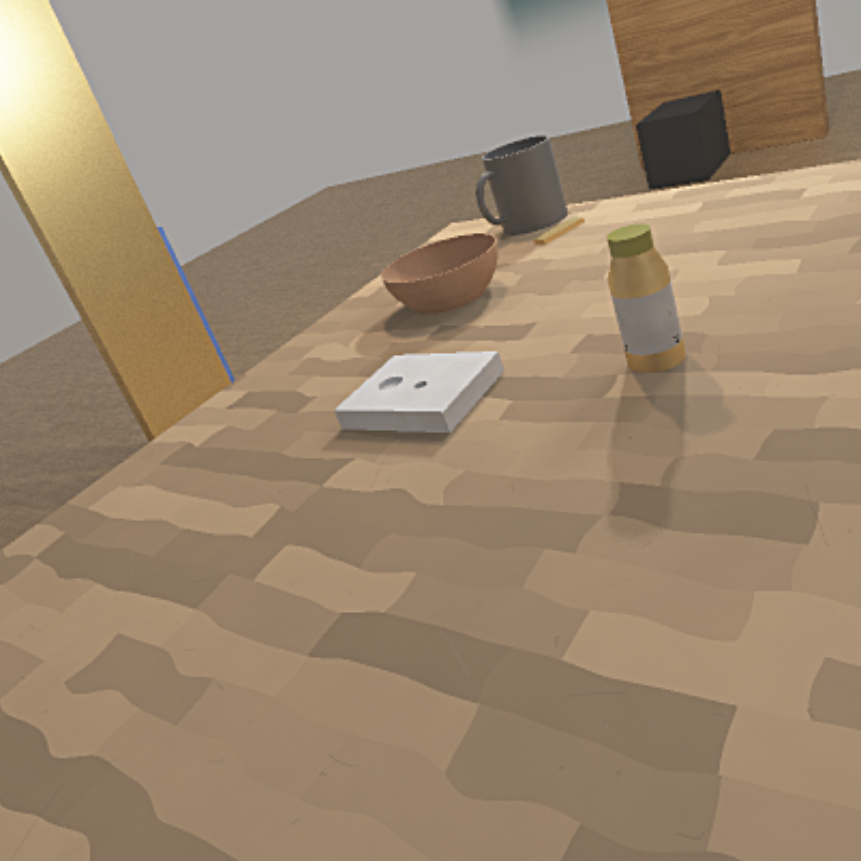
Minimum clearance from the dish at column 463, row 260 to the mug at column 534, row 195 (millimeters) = 93mm
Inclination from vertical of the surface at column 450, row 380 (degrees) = 90°
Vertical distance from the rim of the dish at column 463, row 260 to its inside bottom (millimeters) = 40mm
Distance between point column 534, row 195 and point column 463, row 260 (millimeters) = 146mm
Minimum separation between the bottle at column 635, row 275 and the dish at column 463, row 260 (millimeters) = 231mm
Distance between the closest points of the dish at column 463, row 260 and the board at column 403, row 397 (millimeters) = 110mm
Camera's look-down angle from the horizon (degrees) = 27°
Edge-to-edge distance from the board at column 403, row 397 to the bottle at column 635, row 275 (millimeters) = 104mm
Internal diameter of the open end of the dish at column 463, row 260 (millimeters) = 129mm
